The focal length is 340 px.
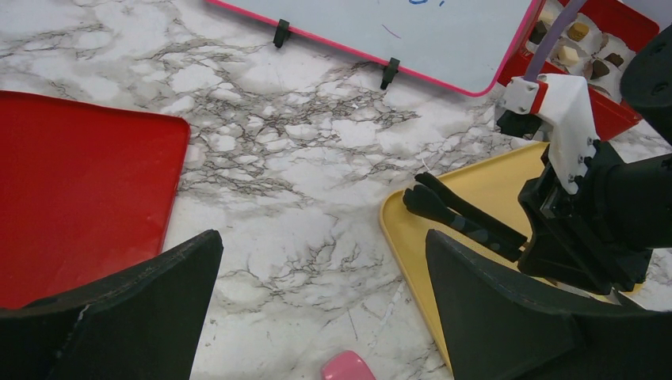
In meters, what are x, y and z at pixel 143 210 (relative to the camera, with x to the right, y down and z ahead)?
(-0.197, 0.017, 0.342)

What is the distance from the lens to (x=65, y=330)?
6.3 centimetres

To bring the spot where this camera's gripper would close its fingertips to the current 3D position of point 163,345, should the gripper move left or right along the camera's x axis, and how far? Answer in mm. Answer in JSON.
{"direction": "left", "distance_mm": 43}

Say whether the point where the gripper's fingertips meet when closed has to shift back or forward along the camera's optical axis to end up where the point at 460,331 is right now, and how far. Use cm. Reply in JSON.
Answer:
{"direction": "back", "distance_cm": 4.2}

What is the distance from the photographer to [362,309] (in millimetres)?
353

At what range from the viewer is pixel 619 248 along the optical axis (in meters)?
0.22

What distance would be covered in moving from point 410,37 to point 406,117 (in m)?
0.10

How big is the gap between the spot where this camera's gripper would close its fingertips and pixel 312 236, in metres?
0.23

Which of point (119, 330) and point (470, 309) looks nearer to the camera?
point (119, 330)

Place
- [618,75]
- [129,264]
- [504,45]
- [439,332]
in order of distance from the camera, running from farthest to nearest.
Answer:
[618,75] → [504,45] → [439,332] → [129,264]

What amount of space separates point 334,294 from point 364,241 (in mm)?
67

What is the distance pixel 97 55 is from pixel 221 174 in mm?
213

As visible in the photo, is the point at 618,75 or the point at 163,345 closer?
the point at 163,345

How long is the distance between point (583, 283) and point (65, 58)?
568 mm

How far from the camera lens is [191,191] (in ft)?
1.19

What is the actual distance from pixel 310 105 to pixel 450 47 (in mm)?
197

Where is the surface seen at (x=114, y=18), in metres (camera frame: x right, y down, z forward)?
(-0.282, -0.221, 0.426)

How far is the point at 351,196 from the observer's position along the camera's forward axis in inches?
15.73

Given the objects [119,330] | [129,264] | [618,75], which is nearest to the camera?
[119,330]

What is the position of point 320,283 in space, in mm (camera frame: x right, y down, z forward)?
(-19, 92, 354)

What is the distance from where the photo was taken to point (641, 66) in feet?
0.52

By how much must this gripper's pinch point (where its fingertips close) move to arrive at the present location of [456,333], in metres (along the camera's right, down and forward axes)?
(0.046, 0.027, -0.037)

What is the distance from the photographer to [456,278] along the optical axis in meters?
0.11

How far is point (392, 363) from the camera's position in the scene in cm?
33.8

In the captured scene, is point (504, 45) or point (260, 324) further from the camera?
point (504, 45)

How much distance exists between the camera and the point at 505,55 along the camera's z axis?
44.0cm

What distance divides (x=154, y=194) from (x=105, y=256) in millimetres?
73
